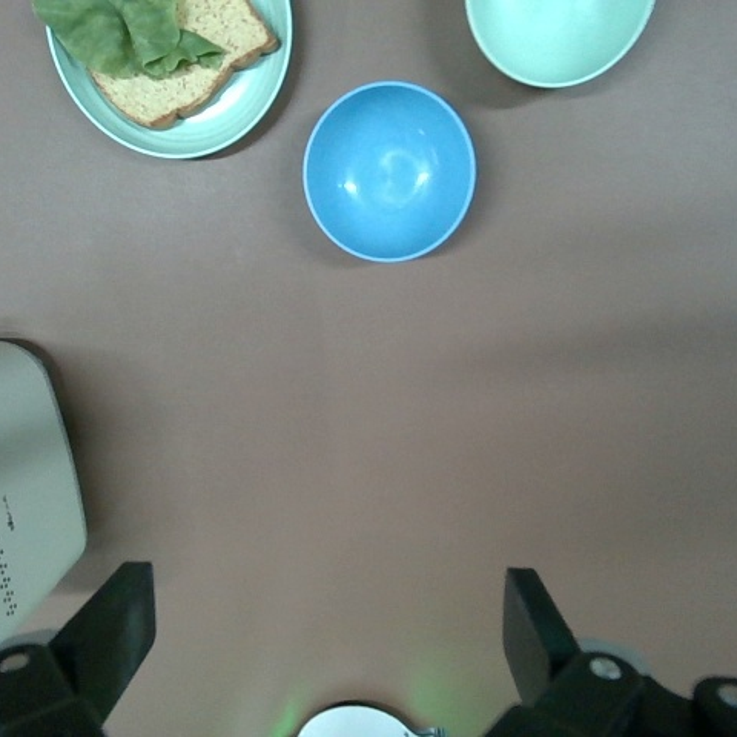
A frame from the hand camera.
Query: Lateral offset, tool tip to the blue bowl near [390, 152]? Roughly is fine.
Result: 3 cm right
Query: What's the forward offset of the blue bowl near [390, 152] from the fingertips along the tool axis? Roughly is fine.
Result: ~35 cm
